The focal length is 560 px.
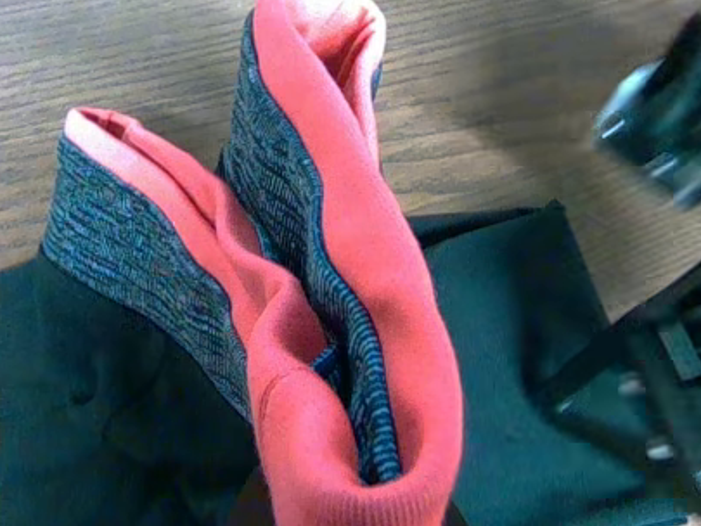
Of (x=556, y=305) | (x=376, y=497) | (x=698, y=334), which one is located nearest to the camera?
(x=376, y=497)

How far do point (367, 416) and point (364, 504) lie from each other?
0.019 meters

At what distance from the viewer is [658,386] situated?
0.155 meters

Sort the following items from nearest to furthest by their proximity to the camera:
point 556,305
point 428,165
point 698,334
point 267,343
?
point 267,343 → point 698,334 → point 556,305 → point 428,165

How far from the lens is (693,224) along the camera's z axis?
30.6cm

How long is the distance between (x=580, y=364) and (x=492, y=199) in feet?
0.403

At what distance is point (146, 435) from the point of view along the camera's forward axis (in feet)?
0.713

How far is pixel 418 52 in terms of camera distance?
31.3cm

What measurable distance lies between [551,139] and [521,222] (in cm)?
6.6

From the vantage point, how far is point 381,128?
0.969ft

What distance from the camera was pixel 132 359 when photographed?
220 millimetres

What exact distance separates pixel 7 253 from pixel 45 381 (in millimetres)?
68

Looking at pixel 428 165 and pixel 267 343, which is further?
pixel 428 165

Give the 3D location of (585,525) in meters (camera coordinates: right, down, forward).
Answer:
(0.096, 0.107, 0.229)

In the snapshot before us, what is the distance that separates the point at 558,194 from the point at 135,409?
0.230m

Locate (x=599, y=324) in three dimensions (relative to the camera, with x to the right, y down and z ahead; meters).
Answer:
(0.114, 0.028, 0.258)

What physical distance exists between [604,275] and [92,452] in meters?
0.251

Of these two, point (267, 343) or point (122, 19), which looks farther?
point (122, 19)

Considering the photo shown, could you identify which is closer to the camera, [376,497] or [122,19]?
[376,497]

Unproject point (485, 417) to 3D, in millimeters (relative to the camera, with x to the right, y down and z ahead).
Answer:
(57, 66, 239)

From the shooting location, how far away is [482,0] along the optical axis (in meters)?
0.330

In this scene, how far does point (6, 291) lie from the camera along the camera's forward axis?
0.240 metres

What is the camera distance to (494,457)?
23.5 centimetres
